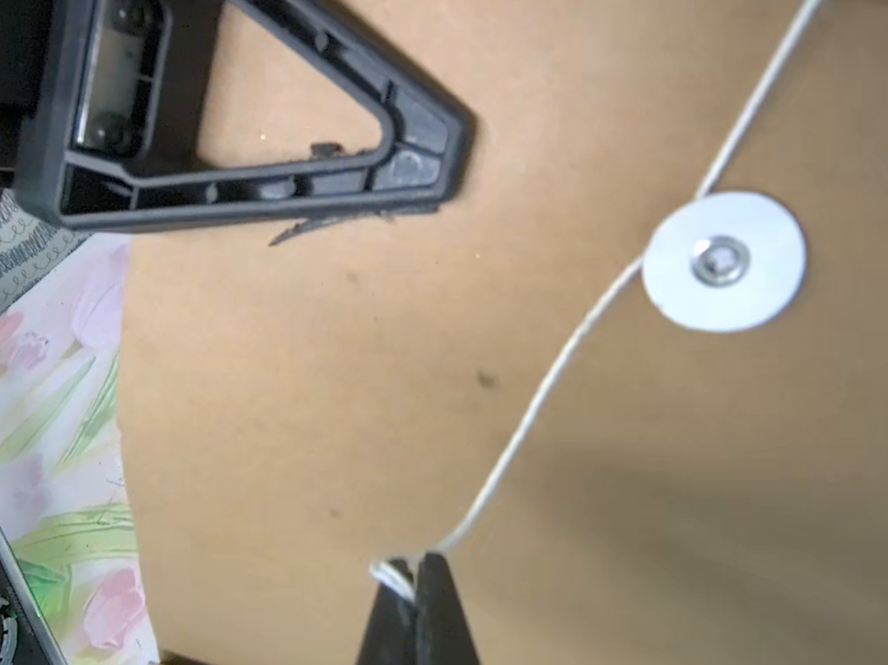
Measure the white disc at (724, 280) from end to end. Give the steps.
Physical size: about 2.3 cm
Edge pixels: (724, 192), (724, 332)
Size in the image = 332 - 192 = 140 px
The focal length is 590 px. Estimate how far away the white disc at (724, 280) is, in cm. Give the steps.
Distance from the camera = focal length * physical size / size in the image = 590 * 2.3 / 140 = 9.7 cm
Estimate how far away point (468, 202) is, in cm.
10.7
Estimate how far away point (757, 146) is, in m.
0.090
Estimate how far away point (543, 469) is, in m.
0.129
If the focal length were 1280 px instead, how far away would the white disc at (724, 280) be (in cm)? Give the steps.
Distance from the camera = focal length * physical size / size in the image = 1280 * 2.3 / 140 = 21.0 cm
